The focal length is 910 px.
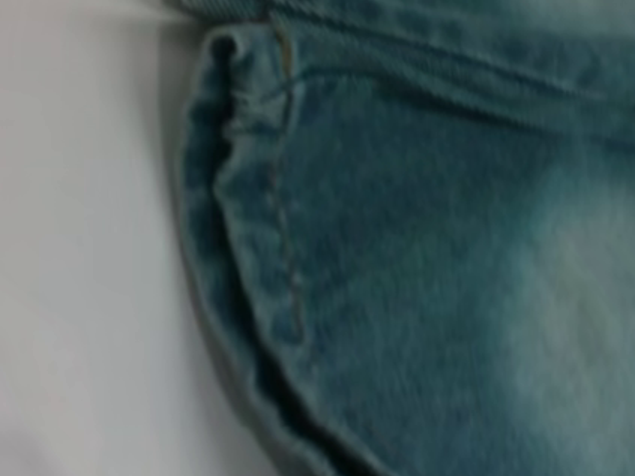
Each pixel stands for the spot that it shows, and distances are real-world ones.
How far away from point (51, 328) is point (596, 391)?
0.500 feet

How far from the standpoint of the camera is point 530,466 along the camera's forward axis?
0.222m

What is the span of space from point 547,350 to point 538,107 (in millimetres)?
62

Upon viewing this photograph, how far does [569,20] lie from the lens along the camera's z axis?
273 mm

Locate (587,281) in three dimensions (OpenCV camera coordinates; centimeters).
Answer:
(7.5, 1.2, 25.1)

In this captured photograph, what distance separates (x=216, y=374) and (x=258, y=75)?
0.056 meters

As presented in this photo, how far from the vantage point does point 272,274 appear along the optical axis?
0.180 metres

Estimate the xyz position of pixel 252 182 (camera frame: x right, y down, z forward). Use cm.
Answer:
(-1.3, -1.1, 17.8)

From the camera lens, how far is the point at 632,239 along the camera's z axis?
0.269m

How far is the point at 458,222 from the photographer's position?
0.219m

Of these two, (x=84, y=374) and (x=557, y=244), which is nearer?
(x=84, y=374)

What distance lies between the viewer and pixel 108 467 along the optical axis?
0.510ft

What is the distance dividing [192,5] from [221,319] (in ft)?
0.203

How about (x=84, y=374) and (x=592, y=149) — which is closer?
(x=84, y=374)

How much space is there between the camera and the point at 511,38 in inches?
8.23

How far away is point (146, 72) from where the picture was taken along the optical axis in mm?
174

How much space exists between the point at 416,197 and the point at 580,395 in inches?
2.95

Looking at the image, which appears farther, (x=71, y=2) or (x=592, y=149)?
(x=592, y=149)

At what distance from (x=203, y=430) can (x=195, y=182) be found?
0.045 m

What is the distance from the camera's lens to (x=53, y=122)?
0.523 ft

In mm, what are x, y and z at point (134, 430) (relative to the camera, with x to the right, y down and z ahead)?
(-31, 33, 160)
